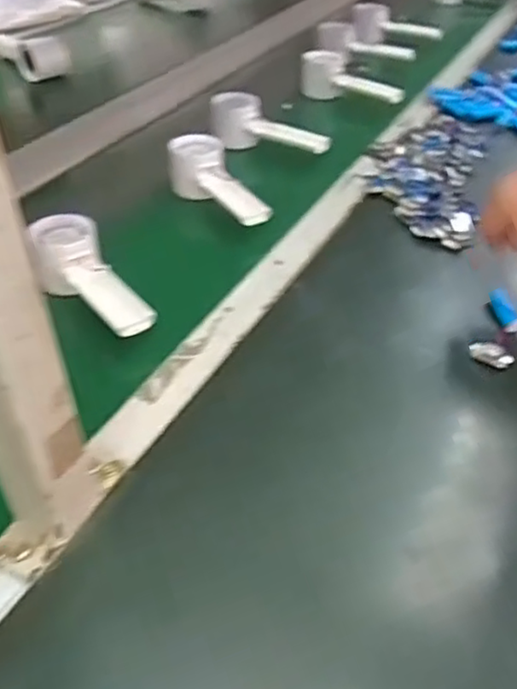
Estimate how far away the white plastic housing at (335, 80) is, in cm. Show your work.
Opposite edges: (301, 85), (404, 91)
Real span ≈ 15.4 cm
Span in the image = √((404 − 301)² + (91 − 85)²) = 103 px
Focal length ≈ 670 px
Depth = focal length × real span / span in the image = 670 × 15.4 / 103 = 100.2 cm
